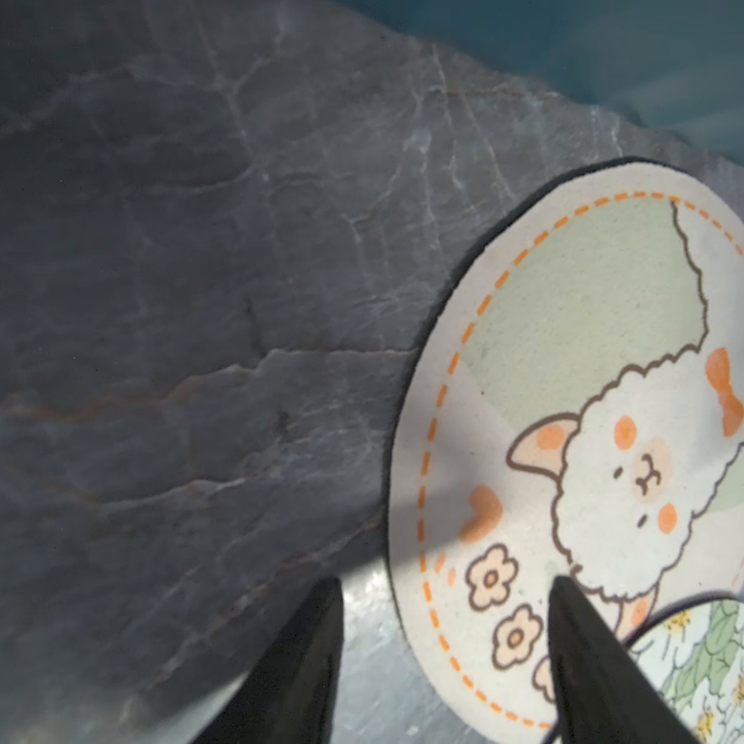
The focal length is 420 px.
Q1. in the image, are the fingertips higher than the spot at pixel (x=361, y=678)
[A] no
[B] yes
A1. [B] yes

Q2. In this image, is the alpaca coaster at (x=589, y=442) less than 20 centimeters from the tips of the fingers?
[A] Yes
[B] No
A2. [A] Yes

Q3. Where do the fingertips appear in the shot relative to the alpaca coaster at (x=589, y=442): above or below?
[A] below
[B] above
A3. [A] below

